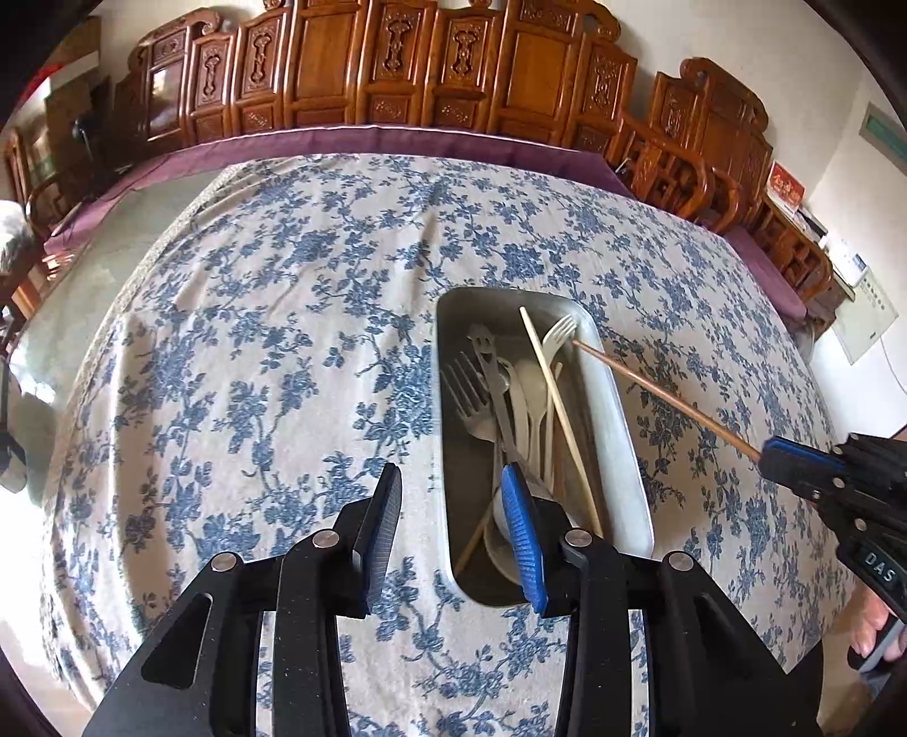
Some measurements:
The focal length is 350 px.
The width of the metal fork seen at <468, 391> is twenty-four millimetres.
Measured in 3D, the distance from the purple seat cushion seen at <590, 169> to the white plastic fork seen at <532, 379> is nine hundred seventy millimetres.
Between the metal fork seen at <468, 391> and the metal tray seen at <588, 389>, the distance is ninety-nine millimetres.
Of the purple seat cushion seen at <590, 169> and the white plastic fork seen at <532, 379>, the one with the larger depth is the purple seat cushion.
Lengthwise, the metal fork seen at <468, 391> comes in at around fifty-eight millimetres.
